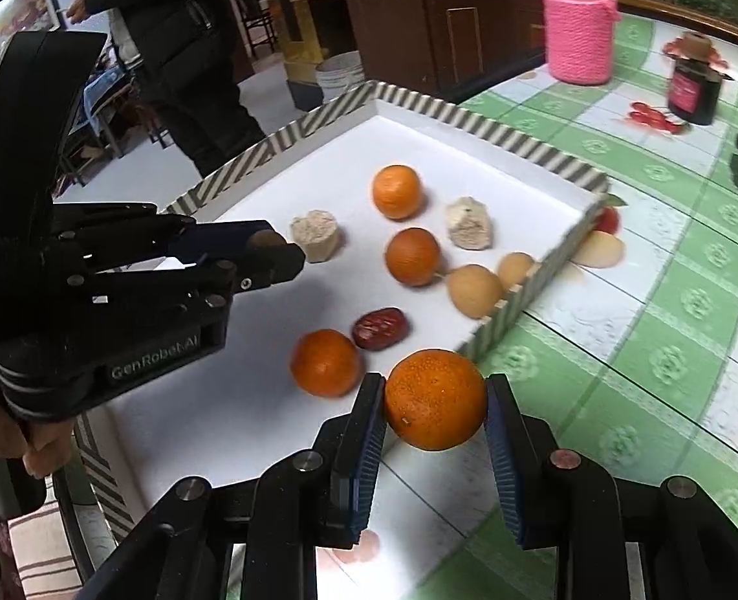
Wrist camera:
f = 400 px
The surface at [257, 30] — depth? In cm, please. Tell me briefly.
That's 364.5 centimeters.
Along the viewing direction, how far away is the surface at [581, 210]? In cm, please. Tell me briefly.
21.9 centimeters.
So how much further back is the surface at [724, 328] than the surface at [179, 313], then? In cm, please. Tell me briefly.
3.7 centimeters, approximately.
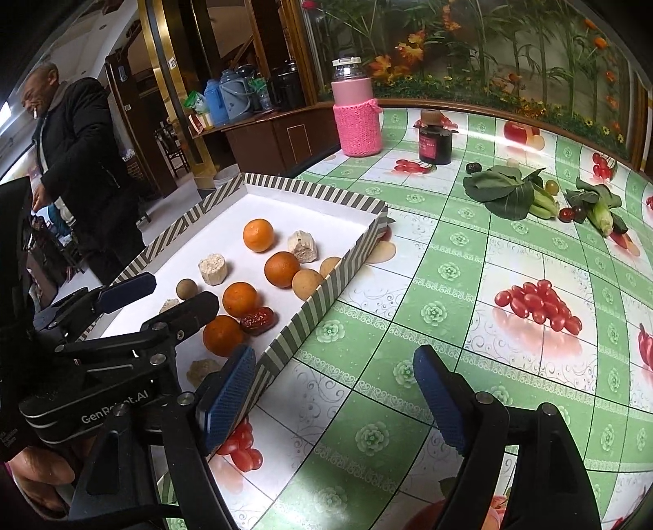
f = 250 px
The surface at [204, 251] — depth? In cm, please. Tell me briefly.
That's 27.2 centimeters.
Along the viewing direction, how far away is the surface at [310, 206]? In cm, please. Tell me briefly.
28.8 centimeters.
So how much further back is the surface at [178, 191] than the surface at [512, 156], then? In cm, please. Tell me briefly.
251.3 centimeters, approximately.
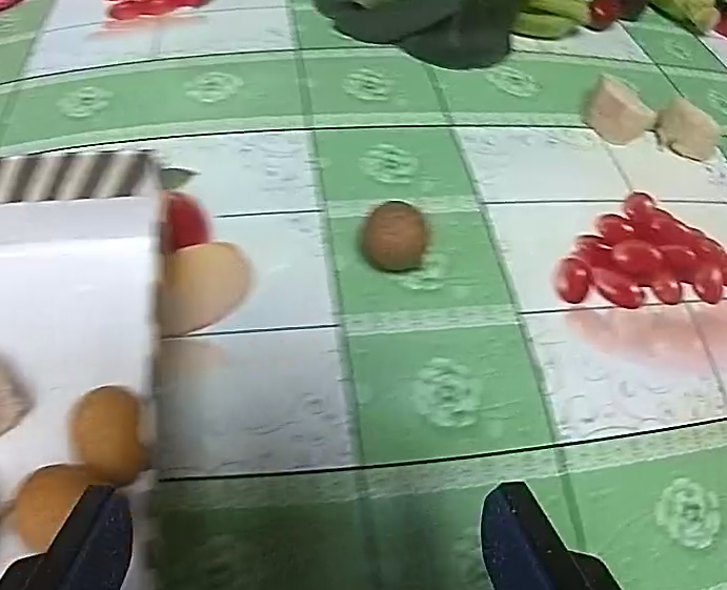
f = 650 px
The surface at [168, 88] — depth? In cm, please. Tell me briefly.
That's 26.7 centimeters.
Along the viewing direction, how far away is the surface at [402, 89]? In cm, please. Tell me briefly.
27.5 centimeters.
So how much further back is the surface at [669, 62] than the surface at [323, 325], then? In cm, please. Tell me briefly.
12.2 centimeters, approximately.
